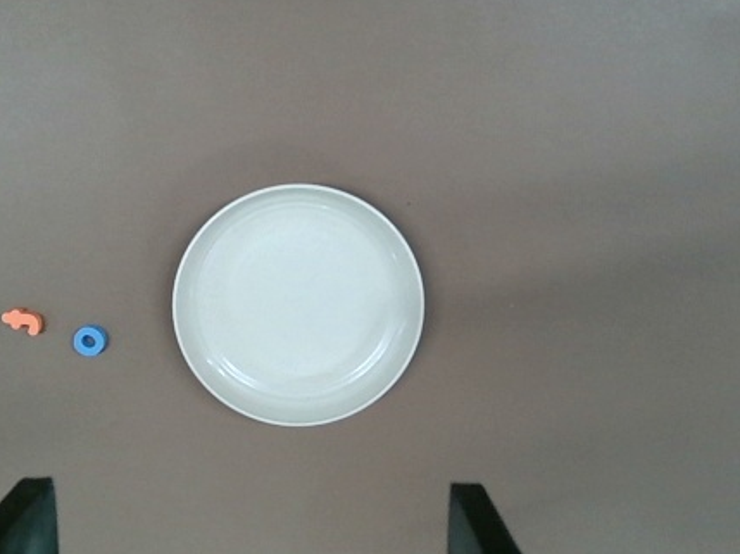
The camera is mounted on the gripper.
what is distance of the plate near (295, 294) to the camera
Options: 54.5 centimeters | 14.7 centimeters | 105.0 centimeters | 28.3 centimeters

54.5 centimeters

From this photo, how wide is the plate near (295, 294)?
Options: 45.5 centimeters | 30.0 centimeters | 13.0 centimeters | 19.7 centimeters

19.7 centimeters

